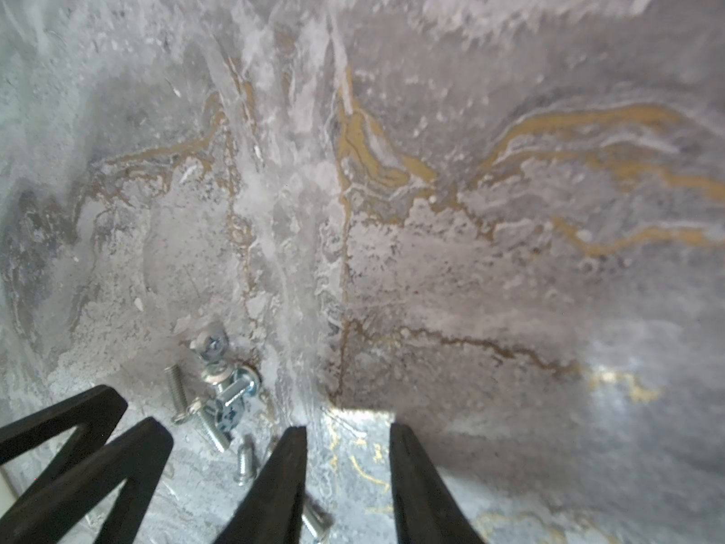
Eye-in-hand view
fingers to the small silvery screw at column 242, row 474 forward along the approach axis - 1.4 centimeters
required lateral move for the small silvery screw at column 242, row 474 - left
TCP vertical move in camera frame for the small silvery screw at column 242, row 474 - down
